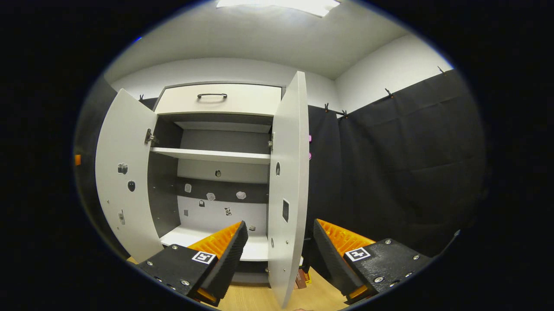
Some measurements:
Operator: does the black handle at (212, 94) sit further than 20 cm away from the lens
(Y/N)
Robot: Y
Operator: Give the depth of the point at (325, 150) relative to the camera. Give it in centimetres. Digits only.
Robot: 115.0
Operator: Is the shoe cabinet at (217, 143) nearer to the point the photo was taken from than the point at (357, 194)? (Y/N)
Robot: Y
Operator: Between the point at (301, 168) and the point at (235, 153), which is nearer the lens?
Robot: point at (301, 168)
Operator: What's farther from the viewpoint: the point at (253, 77) or the point at (224, 179)?
Robot: point at (253, 77)
Operator: Where along the depth axis is the point at (376, 188), counting from the camera in centimetres? Digits only.
Robot: 79.4
